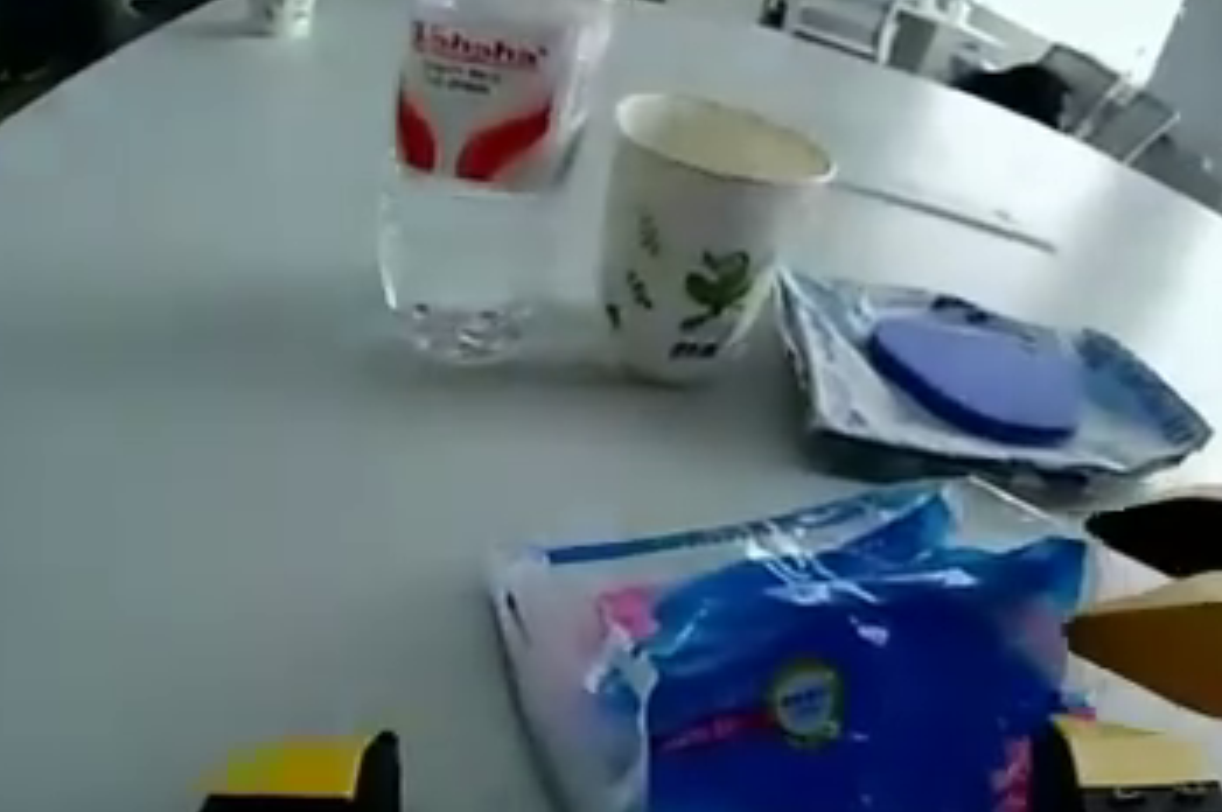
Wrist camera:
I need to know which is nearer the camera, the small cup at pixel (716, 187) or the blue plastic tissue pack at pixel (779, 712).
the blue plastic tissue pack
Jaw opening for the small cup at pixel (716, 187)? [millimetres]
53 millimetres
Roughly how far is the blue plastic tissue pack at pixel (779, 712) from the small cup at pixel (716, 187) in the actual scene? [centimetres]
13.2 centimetres
